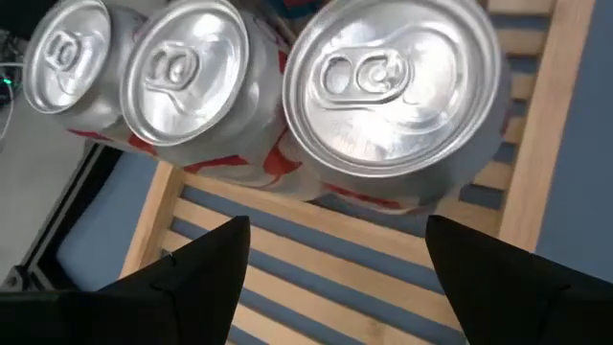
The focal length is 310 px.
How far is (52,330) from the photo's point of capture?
0.036 meters

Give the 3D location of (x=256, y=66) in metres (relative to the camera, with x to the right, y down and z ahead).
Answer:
(-0.018, -0.037, 0.106)

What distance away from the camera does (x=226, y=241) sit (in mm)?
84

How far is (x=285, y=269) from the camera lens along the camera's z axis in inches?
8.76

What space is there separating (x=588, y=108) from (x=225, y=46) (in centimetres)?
20.7

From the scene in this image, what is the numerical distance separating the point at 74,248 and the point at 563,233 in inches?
15.52

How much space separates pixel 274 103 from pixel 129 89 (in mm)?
60

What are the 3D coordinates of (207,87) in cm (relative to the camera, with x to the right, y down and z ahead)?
(-3.6, -3.1, 11.0)

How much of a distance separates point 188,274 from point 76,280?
0.308 metres

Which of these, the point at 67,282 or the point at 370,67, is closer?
the point at 370,67

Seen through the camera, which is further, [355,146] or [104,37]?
[104,37]

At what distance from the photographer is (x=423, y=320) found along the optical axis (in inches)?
7.29

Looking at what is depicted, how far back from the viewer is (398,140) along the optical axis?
0.284 ft

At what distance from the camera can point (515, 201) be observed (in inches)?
6.66

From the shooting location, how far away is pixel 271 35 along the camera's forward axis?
113mm

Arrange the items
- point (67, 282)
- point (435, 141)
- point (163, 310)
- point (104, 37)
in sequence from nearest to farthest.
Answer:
point (163, 310)
point (435, 141)
point (104, 37)
point (67, 282)

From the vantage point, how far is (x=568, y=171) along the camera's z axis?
178 mm

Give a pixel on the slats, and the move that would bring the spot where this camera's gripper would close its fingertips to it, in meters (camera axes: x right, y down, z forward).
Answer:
(316,259), offset (-0.005, 0.039, 0.106)
